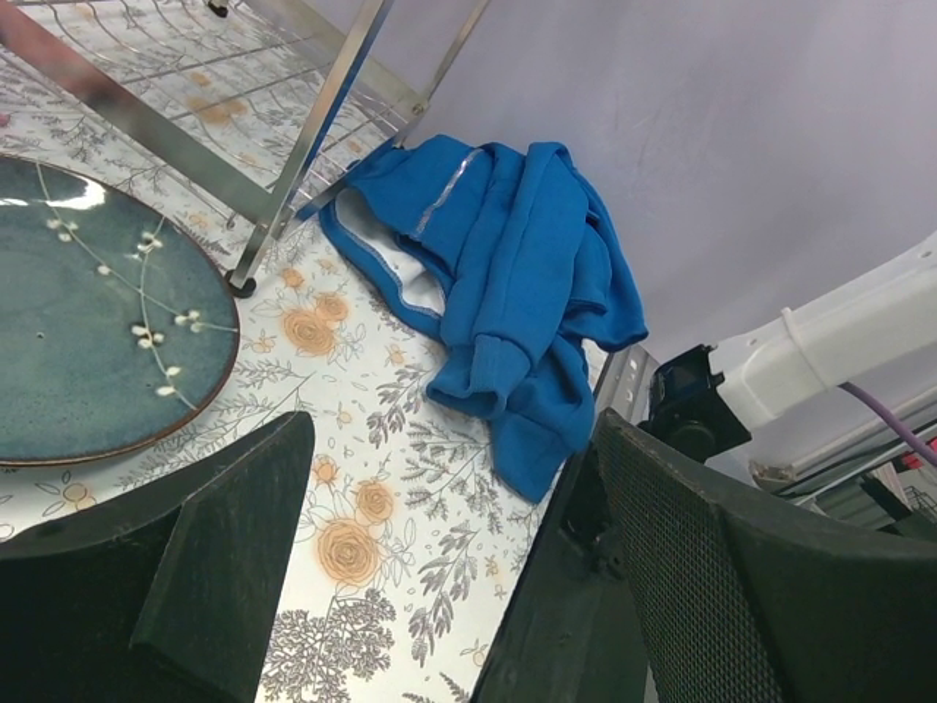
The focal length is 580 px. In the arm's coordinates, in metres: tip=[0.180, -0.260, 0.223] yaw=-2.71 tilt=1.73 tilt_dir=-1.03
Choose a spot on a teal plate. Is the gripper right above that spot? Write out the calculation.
Teal plate: at (119, 314)
Where the gripper would land: (197, 682)
Error right in the image: about -0.115 m
Error up in the image: about 0.173 m
Image right, in the arm's axes = (cos(yaw), sin(yaw)) = (cos(-2.71), sin(-2.71)) = (-0.908, -0.418)
Image up, in the arm's axes = (-sin(yaw), cos(yaw)) = (0.418, -0.908)
Move = error right * image right + error up * image up = -0.115 * (-0.908, -0.418) + 0.173 * (0.418, -0.908) = (0.177, -0.109) m
New position = tip + move = (0.180, -0.260) + (0.177, -0.109) = (0.357, -0.369) m
Distance to move = sqrt(0.177^2 + (-0.109)^2) = 0.208 m
Lined up (within 0.02 m)? 0.208 >= 0.02, so no
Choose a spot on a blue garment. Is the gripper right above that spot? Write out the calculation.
Blue garment: at (513, 233)
Where the gripper would land: (197, 682)
Error right in the image: about 0.132 m
Error up in the image: about 0.405 m
Image right, in the arm's axes = (cos(yaw), sin(yaw)) = (cos(-2.71), sin(-2.71)) = (-0.908, -0.418)
Image up, in the arm's axes = (-sin(yaw), cos(yaw)) = (0.418, -0.908)
Move = error right * image right + error up * image up = 0.132 * (-0.908, -0.418) + 0.405 * (0.418, -0.908) = (0.049, -0.423) m
New position = tip + move = (0.180, -0.260) + (0.049, -0.423) = (0.229, -0.683) m
Distance to move = sqrt(0.049^2 + (-0.423)^2) = 0.426 m
Lined up (within 0.02 m)? 0.426 >= 0.02, so no
